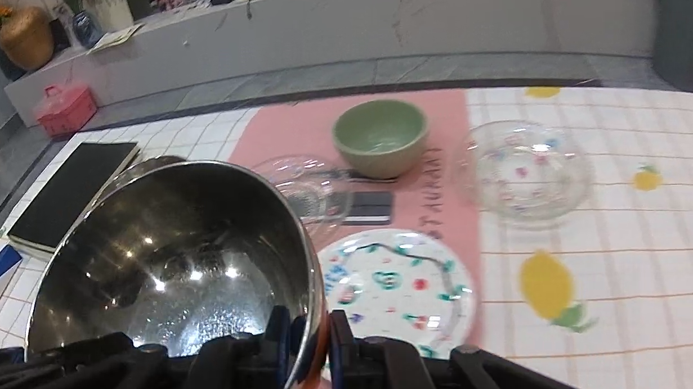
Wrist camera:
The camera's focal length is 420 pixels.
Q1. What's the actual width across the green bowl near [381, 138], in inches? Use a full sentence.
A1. The width across the green bowl near [381, 138] works out to 3.8 inches.

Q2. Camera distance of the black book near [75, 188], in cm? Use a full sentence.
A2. The range from the camera to the black book near [75, 188] is 54.5 centimetres.

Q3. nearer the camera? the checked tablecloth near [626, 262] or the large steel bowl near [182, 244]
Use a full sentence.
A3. Out of the checked tablecloth near [626, 262] and the large steel bowl near [182, 244], closest to the camera is the large steel bowl.

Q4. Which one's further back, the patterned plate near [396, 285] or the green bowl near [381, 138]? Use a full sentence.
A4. Of the patterned plate near [396, 285] and the green bowl near [381, 138], the more remote from the camera is the green bowl.

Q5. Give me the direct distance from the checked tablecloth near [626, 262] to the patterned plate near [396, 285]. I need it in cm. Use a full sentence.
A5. The segment joining the checked tablecloth near [626, 262] and the patterned plate near [396, 285] has a length of 21.3 centimetres.

